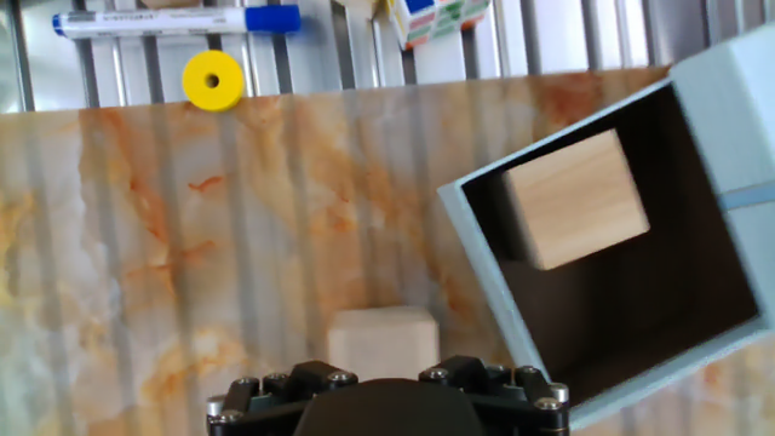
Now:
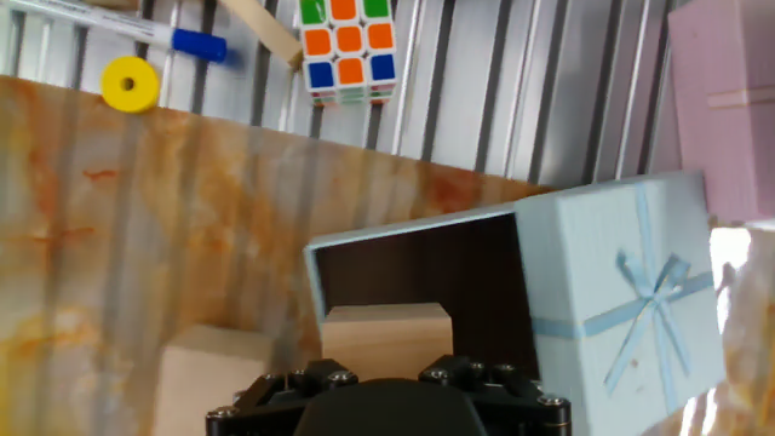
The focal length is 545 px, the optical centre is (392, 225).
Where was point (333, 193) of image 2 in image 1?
[446, 136]
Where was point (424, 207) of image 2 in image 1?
[545, 124]
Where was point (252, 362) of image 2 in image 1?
[423, 326]
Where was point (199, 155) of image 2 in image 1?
[299, 135]
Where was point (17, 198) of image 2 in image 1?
[129, 229]
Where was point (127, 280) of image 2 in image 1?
[260, 285]
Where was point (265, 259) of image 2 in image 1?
[394, 226]
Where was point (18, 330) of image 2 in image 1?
[162, 368]
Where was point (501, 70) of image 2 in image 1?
out of view
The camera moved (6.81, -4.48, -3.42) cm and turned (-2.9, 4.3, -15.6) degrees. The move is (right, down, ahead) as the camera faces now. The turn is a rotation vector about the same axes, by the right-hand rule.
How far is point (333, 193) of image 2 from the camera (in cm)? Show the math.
In image 1: (446, 136)
Lens distortion: small
Corrected for the turn = (446, 136) rotated by (2.9, -4.3, 15.6) degrees = (431, 121)
Disparity in x = 431 - 333 = 98 px
Pixels from centre = 431 - 392 = 39 px
Depth = (focal length × move right - pixels from centre × move ahead) / disparity = (545 × 6.81 - 39 × (-3.42)) / 98 = (3711.45 - (-133.38)) / 98 = 3844.83 / 98 = 39.2 cm
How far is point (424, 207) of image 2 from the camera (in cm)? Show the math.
In image 1: (545, 124)
Lens distortion: small
Corrected for the turn = (545, 124) rotated by (2.9, -4.3, 15.6) degrees = (528, 137)
Disparity in x = 528 - 424 = 104 px
Pixels from centre = 528 - 392 = 136 px
Depth = (focal length × move right - pixels from centre × move ahead) / disparity = (545 × 6.81 - 136 × (-3.42)) / 104 = (3711.45 - (-465.12)) / 104 = 4176.57 / 104 = 40.2 cm
